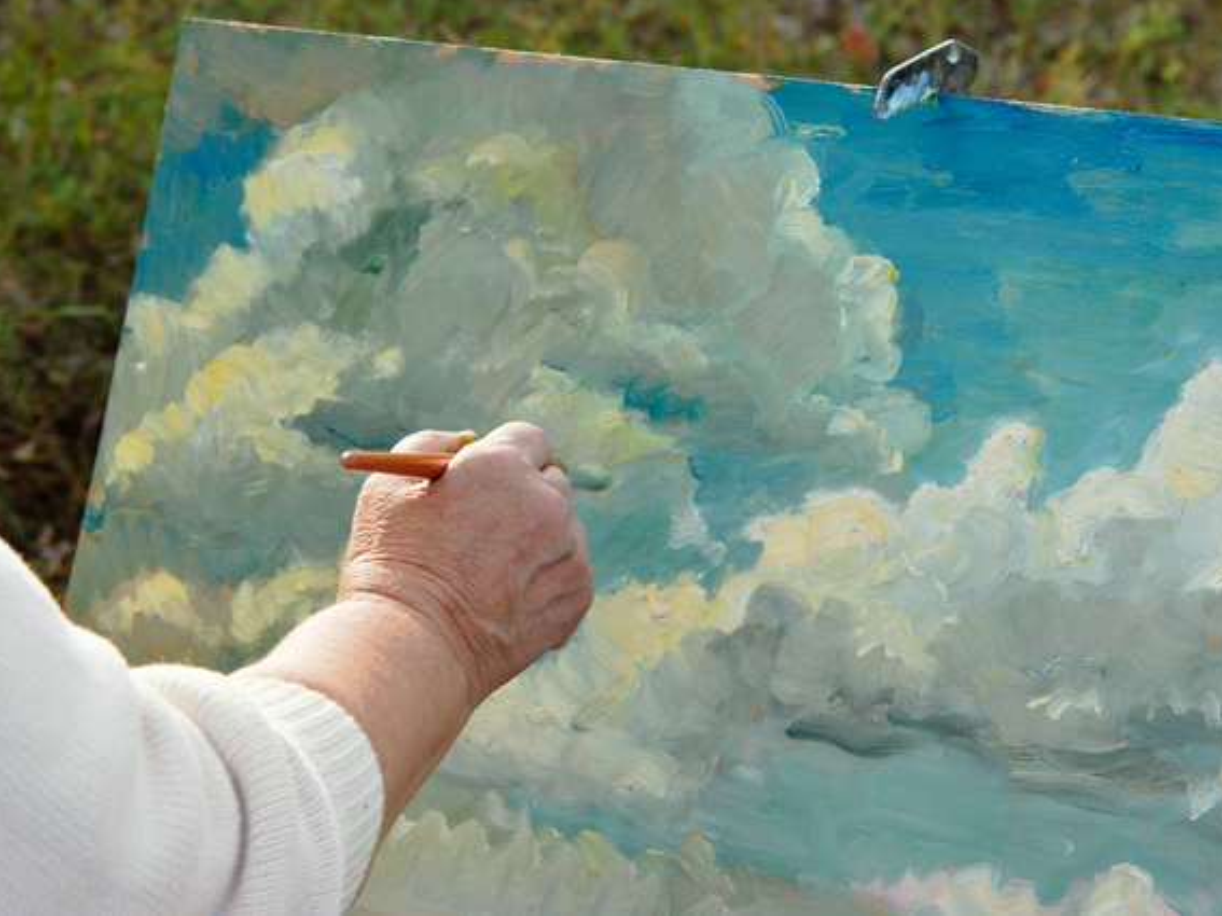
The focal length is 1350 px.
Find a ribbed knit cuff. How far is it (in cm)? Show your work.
Location: (330, 764)
Opposite edges: (287, 682), (369, 867)
Apparent size = √((369 - 287)² + (867 - 682)²) = 202 px
True size ≈ 8.1 cm
Depth = focal length · true size / apparent size = 1350 · 8.1 / 202 = 54.1 cm
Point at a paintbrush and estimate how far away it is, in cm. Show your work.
Location: (442, 458)
Opposite edges: (341, 458), (613, 479)
Apparent size = √((613 - 341)² + (479 - 458)²) = 273 px
True size ≈ 13.6 cm
Depth = focal length · true size / apparent size = 1350 · 13.6 / 273 = 67.3 cm
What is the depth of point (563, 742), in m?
0.757
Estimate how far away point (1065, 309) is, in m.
0.712
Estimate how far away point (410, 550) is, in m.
0.667
